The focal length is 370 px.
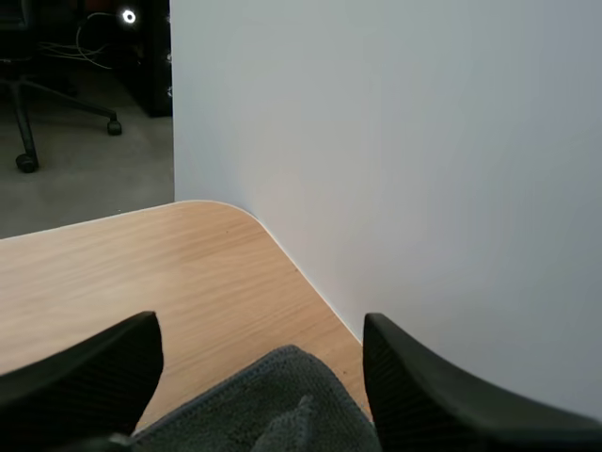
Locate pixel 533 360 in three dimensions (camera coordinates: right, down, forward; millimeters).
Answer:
(85, 49, 134)

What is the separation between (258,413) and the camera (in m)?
0.167

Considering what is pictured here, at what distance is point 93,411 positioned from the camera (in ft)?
0.268

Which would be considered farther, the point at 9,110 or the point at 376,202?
the point at 9,110

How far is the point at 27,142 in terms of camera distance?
4.234ft

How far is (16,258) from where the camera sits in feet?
0.660

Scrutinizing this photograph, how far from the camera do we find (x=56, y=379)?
0.071 meters

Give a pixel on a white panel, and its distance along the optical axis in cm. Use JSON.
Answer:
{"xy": [395, 169], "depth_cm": 16.0}

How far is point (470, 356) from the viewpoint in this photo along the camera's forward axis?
157mm

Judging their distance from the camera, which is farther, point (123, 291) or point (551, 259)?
point (123, 291)

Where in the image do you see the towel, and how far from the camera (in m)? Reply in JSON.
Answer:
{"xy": [274, 410], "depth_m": 0.170}

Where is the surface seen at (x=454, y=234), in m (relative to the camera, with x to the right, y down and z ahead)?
(0.060, 0.002, 0.146)

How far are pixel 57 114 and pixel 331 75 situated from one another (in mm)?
1863

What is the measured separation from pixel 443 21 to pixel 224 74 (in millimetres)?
169

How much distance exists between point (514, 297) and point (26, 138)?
1.620 meters

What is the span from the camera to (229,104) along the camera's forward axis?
0.849 feet

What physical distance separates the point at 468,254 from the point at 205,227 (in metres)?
0.177

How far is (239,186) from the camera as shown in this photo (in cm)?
28.3

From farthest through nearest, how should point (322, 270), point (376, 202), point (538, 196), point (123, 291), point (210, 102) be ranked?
1. point (210, 102)
2. point (322, 270)
3. point (123, 291)
4. point (376, 202)
5. point (538, 196)
